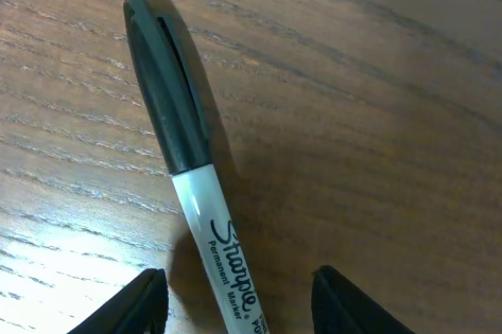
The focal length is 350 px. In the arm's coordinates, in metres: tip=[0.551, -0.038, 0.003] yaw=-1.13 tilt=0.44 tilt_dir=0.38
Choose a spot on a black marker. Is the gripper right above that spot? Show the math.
Black marker: pixel (184, 152)
Spot straight below the gripper: (235, 292)
Gap right in the image ≈ -0.014 m
Gap up in the image ≈ 0.039 m
Image right, in the arm's axes = (cos(yaw), sin(yaw)) = (cos(-1.13), sin(-1.13)) = (0.427, -0.904)
Image up, in the arm's axes = (-sin(yaw), cos(yaw)) = (0.904, 0.427)
Move = gap right × image right + gap up × image up = -0.014 × (0.427, -0.904) + 0.039 × (0.904, 0.427) = (0.029, 0.029) m
New position = tip + move = (0.551, -0.038) + (0.029, 0.029) = (0.580, -0.009) m
Distance to move = √(0.029² + 0.029²) = 0.041 m
Lined up (within 0.02 m)? 0.041 ≥ 0.02, so no
